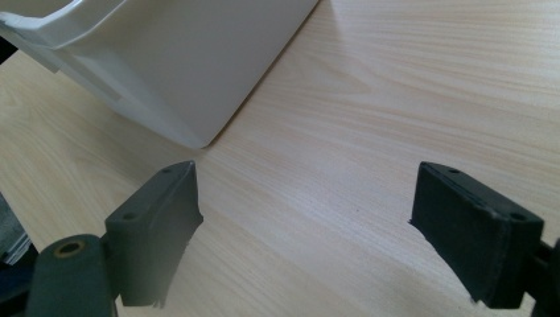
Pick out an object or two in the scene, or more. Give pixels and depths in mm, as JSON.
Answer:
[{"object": "bin", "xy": [184, 60], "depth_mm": 182}]

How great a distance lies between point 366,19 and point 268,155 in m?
0.152

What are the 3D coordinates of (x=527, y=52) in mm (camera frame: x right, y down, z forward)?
(162, -69, 187)

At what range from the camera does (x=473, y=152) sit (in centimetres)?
16.6

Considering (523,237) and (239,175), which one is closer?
(523,237)

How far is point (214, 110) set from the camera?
220 mm

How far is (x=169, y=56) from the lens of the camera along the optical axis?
173mm

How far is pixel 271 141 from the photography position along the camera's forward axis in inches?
8.64

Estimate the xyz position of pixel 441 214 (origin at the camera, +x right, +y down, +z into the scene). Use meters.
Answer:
(0.049, 0.017, 0.086)

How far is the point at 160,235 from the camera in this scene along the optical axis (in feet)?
0.236

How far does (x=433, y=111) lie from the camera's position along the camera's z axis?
0.616 feet

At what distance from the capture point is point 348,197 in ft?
0.584

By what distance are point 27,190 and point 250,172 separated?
250 mm

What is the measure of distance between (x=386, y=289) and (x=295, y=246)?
5.5 centimetres

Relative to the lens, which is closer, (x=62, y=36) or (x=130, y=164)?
(x=62, y=36)

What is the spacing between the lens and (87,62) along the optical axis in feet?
0.501

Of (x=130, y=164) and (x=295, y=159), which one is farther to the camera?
(x=130, y=164)

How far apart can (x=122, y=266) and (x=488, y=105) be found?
0.209 m
